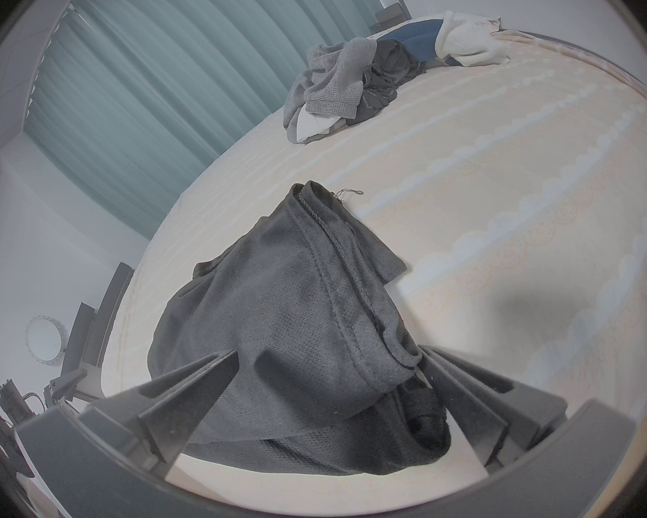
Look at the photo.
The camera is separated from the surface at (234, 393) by ten centimetres.
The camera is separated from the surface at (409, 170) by sixteen centimetres.
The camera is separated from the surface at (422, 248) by twelve centimetres.
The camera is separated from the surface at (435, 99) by twenty centimetres.
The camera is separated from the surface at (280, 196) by twenty-six centimetres.
